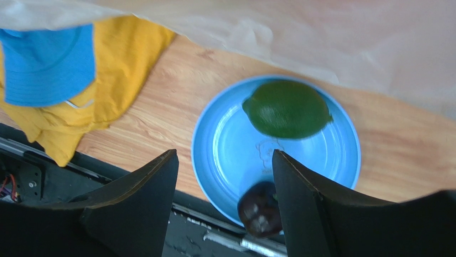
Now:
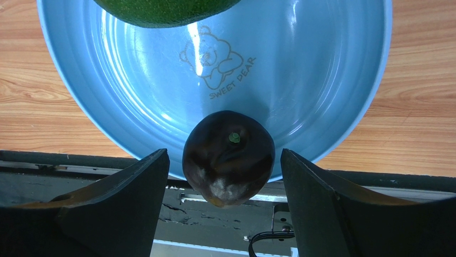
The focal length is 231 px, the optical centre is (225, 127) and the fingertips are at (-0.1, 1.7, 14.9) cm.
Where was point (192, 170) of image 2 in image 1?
[249, 206]
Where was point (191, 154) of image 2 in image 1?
[250, 198]
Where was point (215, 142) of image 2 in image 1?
[265, 195]
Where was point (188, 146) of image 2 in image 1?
[248, 194]
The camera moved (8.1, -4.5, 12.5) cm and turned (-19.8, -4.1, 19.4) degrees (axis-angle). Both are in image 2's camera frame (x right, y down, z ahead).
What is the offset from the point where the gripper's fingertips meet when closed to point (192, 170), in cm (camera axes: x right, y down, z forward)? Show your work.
In image 1: (249, 206)
Lens distortion: small
With the camera's turn undone = (249, 206) rotated by (19.8, 4.1, -19.4) degrees = (275, 111)
Disparity in x = 275 - 192 = 83 px
Pixels from centre = 275 - 225 = 50 px
Depth = (focal length * move right - pixels from centre * move ahead) / disparity = (231 * 8.1 - 50 * 12.5) / 83 = (1871.1 - 625) / 83 = 1246.1 / 83 = 15.0 cm
Right of the camera = (x - centre x) * depth / focal length = (192 - 225) * 15.0 / 231 = -2.1 cm
Down from the camera = (y - centre y) * depth / focal length = (170 - 127) * 15.0 / 231 = 2.8 cm
Offset = (right, down, depth) - fingertips = (-2.1, 2.8, 15.0) - (-0.1, 1.7, 14.9) = (-2.0, 1.1, 0.1) cm
If I closed now, would that point be between the fingertips? maybe
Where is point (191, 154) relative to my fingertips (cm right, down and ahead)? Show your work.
In image 1: (250, 198)
Lens distortion: small
With the camera's turn undone = (250, 198) rotated by (19.8, 4.1, -19.4) degrees = (274, 103)
Disparity in x = 274 - 191 = 83 px
Pixels from centre = 274 - 225 = 49 px
Depth = (focal length * move right - pixels from centre * move ahead) / disparity = (231 * 8.1 - 49 * 12.5) / 83 = (1871.1 - 612.5) / 83 = 1258.6 / 83 = 15.2 cm
Right of the camera = (x - centre x) * depth / focal length = (191 - 225) * 15.2 / 231 = -2.2 cm
Down from the camera = (y - centre y) * depth / focal length = (154 - 127) * 15.2 / 231 = 1.8 cm
Offset = (right, down, depth) - fingertips = (-2.2, 1.8, 15.2) - (-0.1, 1.7, 14.9) = (-2.1, 0.1, 0.3) cm
If I closed now, would that point be between the fingertips? maybe
